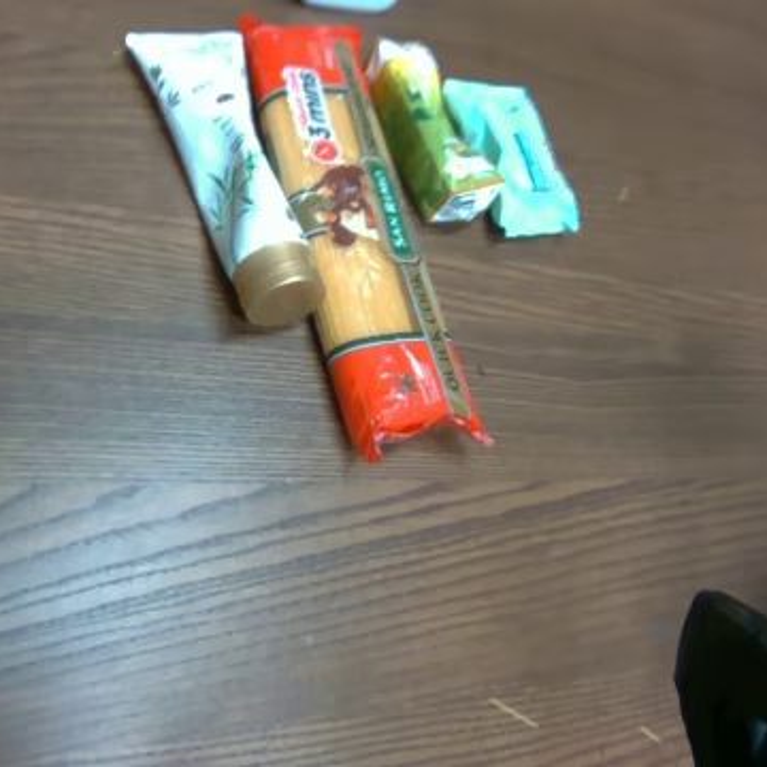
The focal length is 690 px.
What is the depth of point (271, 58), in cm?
44.9
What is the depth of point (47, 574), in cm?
31.9
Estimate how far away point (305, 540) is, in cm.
37.2
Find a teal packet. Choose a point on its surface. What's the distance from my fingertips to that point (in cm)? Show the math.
Where the fingertips would meet: at (297, 630), depth ≈ 9.5 cm
Teal packet: at (535, 209), depth ≈ 50.4 cm
Ahead = object depth - fingertip depth = 50.4 - 9.5 = 40.9 cm
Right of the fingertips ≈ 17.0 cm
Down from the fingertips ≈ -16.2 cm
Distance = √(ahead² + right² + down²) = √(40.9² + 17.0² + (-16.2)²) = 47.2 cm
